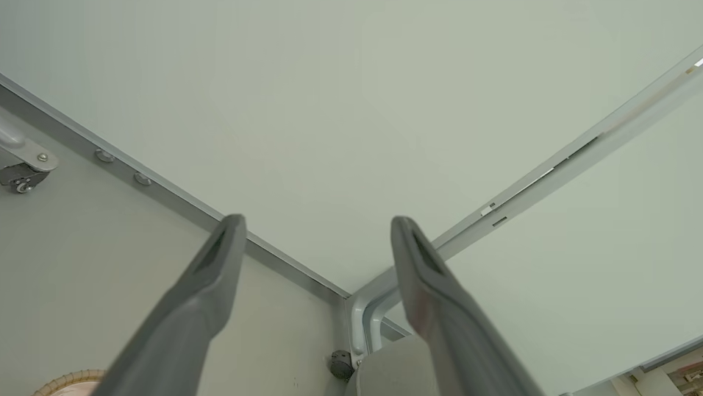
**Question:** How far from the camera would you say the spot at pixel (277, 143) is?
**Answer:** Roughly 25.9 inches.

**Question:** Quick one: the spot at pixel (351, 269) nearer the lens than the spot at pixel (67, 169)? True or false?
**Answer:** False.

**Question:** How far is the spot at pixel (145, 285) away from the spot at pixel (619, 246)?
**Answer:** Just about 40.7 inches.

**Question:** Looking at this photo, is the spot at pixel (619, 246) or the spot at pixel (145, 285) farther from where the picture was taken?
**Answer:** The spot at pixel (619, 246), it's more distant.

